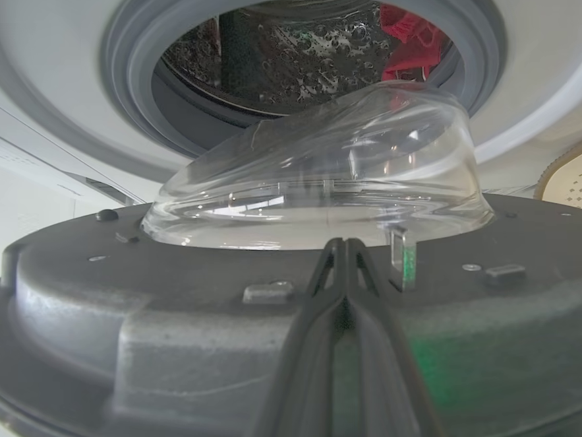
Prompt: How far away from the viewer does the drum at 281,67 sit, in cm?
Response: 48.2 cm.

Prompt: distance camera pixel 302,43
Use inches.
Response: 20.6 in.

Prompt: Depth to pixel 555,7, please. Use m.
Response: 0.143 m.

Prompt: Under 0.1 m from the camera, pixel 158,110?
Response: Nope.

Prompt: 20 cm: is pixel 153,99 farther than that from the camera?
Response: Yep.

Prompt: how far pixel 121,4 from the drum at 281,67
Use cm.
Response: 34.8 cm.

